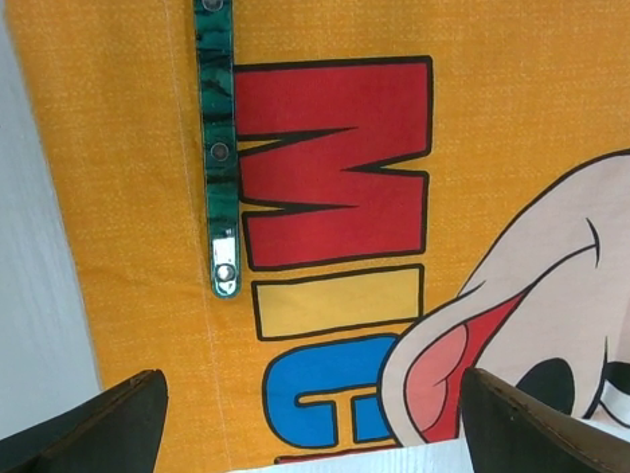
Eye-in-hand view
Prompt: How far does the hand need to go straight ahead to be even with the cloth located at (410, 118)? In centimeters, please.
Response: 9.9

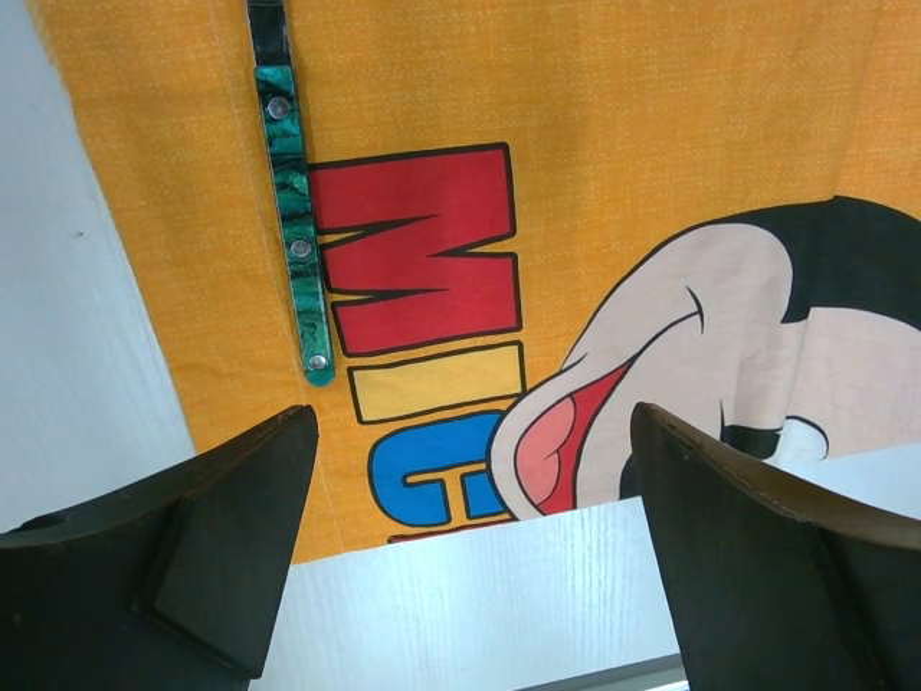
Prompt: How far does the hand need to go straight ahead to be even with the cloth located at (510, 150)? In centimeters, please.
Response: 10.2

